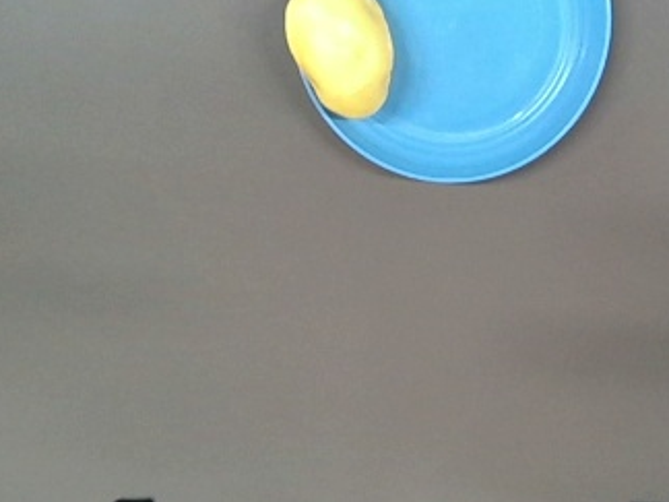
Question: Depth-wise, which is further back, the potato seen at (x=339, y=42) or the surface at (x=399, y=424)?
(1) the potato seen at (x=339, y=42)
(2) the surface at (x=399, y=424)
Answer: (2)

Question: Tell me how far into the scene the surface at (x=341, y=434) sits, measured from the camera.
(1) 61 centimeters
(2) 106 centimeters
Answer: (1)

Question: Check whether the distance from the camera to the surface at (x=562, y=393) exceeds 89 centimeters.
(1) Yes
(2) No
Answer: (2)

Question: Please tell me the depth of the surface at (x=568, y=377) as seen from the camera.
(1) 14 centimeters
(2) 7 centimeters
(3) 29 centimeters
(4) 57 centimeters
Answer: (4)

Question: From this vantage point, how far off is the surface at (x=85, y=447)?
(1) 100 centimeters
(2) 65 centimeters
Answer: (2)

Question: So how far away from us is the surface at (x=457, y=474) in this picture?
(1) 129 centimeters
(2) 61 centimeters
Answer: (2)

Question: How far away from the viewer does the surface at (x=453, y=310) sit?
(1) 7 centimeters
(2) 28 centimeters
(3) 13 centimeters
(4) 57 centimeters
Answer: (4)

